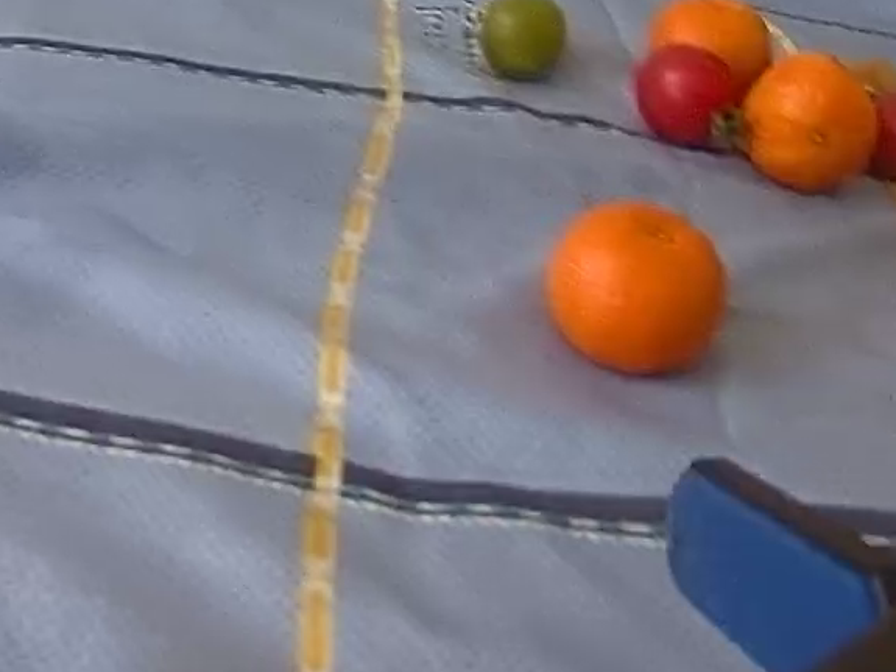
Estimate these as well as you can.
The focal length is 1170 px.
If you pull the red tomato-like fruit at (684, 84) toward the centre of the photo, on which side of it are you, left or right?
left

Which half of the photo, left or right, would you crop off to get rid of the red tomato-like fruit at (684, 84)?
right

Would you be wrong to say the small orange at (633, 282) is in neither the centre nor the left of the picture?
no

Which of the green fruit at (521, 22) or the small orange at (633, 282) sits with a smaller gap to the image's upper border?
the green fruit

If the green fruit at (521, 22) were put where the small orange at (633, 282) is and the small orange at (633, 282) where the green fruit at (521, 22) is, would the small orange at (633, 282) be moving away from the camera?
yes

